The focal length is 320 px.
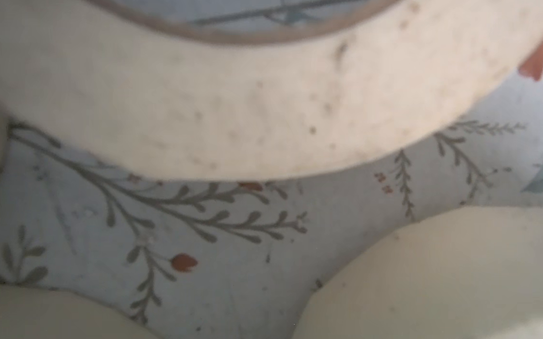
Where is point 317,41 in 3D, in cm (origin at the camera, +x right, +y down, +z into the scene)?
(0.7, -1.6, 4.6)

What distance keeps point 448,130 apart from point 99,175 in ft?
0.288

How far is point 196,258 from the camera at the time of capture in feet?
0.286

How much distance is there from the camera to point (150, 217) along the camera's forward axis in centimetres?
8.6

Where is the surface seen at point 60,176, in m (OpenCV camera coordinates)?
(-0.049, 0.002, 0.085)

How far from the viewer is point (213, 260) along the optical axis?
0.087 m

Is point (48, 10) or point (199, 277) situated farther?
point (199, 277)

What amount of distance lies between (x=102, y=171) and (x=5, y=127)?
0.021 metres

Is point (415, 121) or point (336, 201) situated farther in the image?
point (336, 201)

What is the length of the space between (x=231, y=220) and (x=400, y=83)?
54mm

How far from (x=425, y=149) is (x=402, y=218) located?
0.018 m

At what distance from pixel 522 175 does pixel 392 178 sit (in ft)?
0.122

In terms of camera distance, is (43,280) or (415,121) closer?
(415,121)

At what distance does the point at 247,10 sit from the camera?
0.079 m

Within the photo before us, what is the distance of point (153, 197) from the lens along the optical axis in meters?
0.085

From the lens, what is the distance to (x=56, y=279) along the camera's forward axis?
3.50 inches

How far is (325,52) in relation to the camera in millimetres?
46

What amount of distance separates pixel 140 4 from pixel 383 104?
6.0cm

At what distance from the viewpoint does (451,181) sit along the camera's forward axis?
0.269 feet

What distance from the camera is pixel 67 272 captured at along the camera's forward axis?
0.089 meters

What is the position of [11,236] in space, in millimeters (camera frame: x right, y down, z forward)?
(-63, 16, 88)
